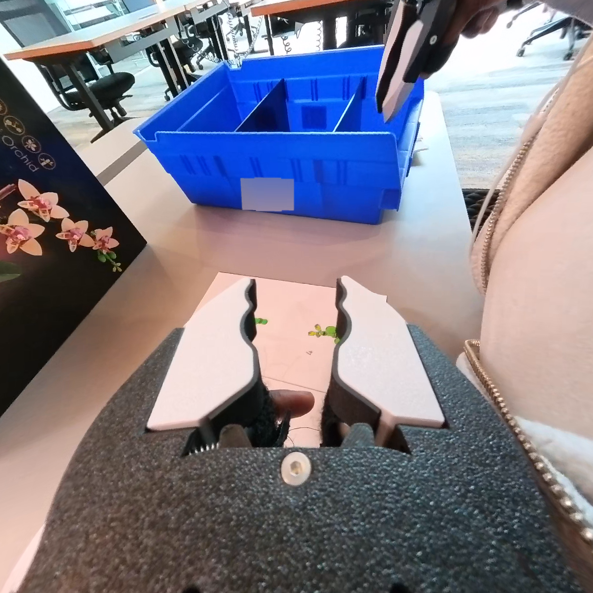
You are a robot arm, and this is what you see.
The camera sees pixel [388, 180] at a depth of 22.6 cm.
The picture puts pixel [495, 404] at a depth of 12.9 cm.
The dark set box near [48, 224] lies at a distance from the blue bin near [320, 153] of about 24.9 cm.
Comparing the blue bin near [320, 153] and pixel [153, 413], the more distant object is the blue bin near [320, 153].
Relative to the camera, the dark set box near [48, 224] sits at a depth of 21.9 cm.
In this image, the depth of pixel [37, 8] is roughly 196.2 cm.
